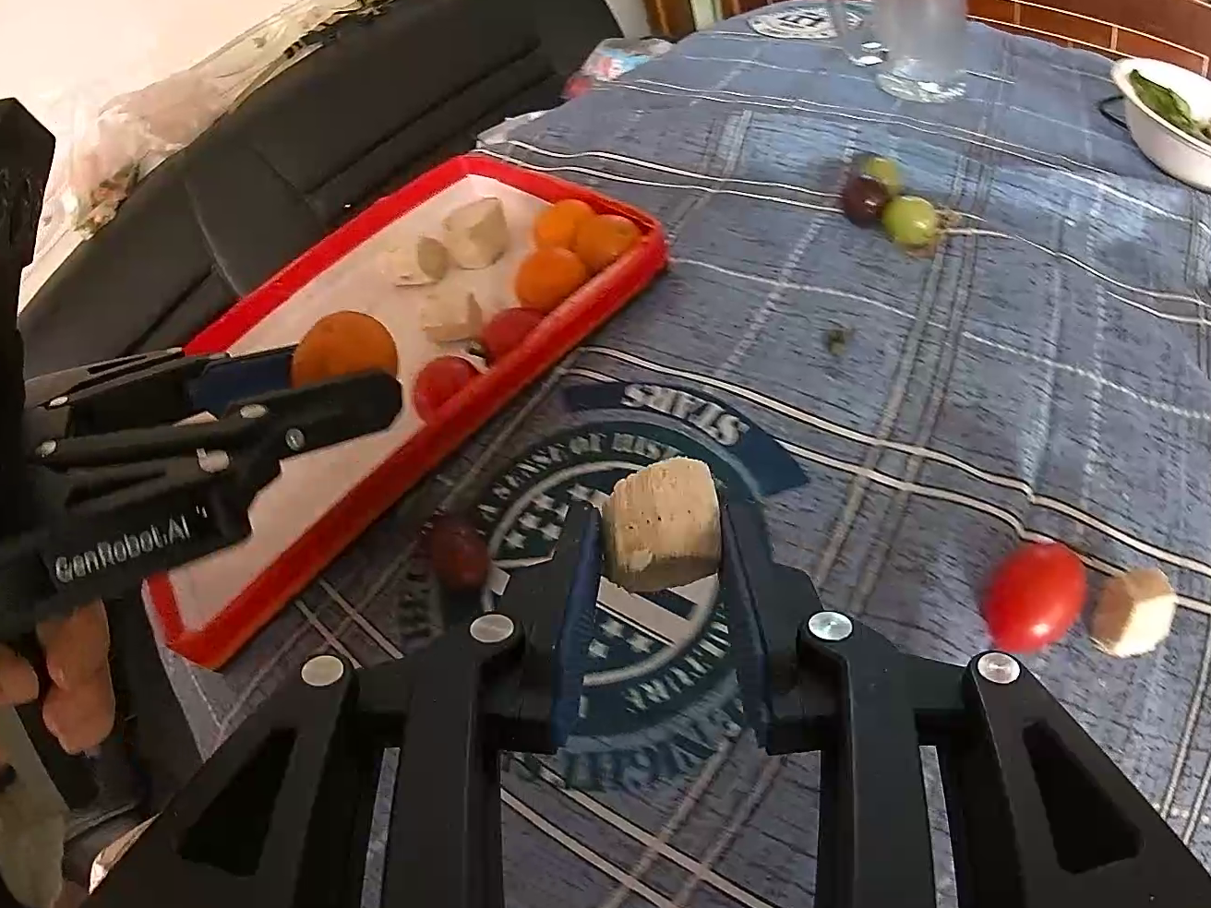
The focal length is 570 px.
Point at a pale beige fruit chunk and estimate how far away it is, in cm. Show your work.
Position in the image: (663, 515)
Edge pixels: (660, 462), (664, 588)
Apparent size = √((664 − 660)² + (588 − 462)²) = 126 px
True size ≈ 2.7 cm
Distance = focal length × true size / apparent size = 570 × 2.7 / 126 = 12.2 cm
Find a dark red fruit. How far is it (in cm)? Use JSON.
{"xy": [862, 198], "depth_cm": 27.2}
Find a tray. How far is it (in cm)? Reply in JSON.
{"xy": [226, 578], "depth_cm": 19.5}
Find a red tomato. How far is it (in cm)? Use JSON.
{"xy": [1037, 591], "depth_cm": 12.6}
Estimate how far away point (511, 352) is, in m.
0.221
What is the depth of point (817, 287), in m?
0.257
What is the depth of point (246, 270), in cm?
78.1
